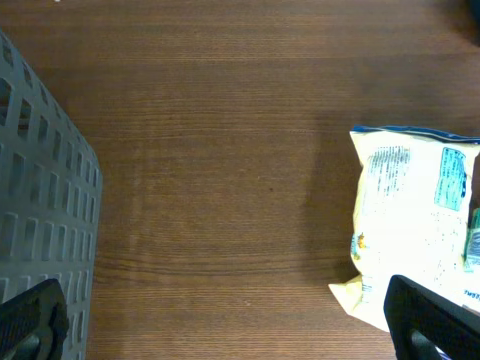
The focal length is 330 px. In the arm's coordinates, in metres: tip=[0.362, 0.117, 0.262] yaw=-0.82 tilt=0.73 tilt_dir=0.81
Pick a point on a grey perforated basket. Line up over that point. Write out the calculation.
Grey perforated basket: pixel (4, 175)
Spot straight below the gripper: (238, 277)
Error right in the picture ≈ -0.130 m
Error up in the picture ≈ 0.057 m
Picture right, in the arm's axes = (cos(yaw), sin(yaw)) = (cos(-0.82), sin(-0.82)) = (0.682, -0.731)
Picture up, in the arm's axes = (-sin(yaw), cos(yaw)) = (0.731, 0.682)
Move = error right · picture right + error up · picture up = -0.130 · (0.682, -0.731) + 0.057 · (0.731, 0.682) = (-0.047, 0.134) m
New position = tip + move = (0.362, 0.117) + (-0.047, 0.134) = (0.315, 0.251) m
Length of the move = √((-0.047)² + 0.134²) = 0.142 m
Lined up already (within 0.02 m)? 0.142 ≥ 0.02, so no
